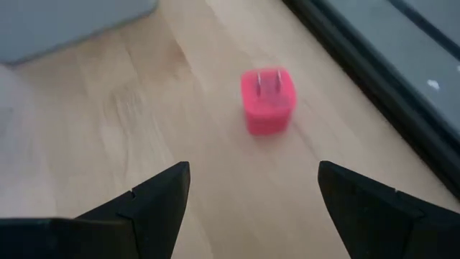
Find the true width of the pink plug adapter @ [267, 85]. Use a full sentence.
The pink plug adapter @ [267, 85] measures 3.4 centimeters across.
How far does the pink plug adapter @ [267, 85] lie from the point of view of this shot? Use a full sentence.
The estimated depth of the pink plug adapter @ [267, 85] from the camera is 15.6 centimeters.
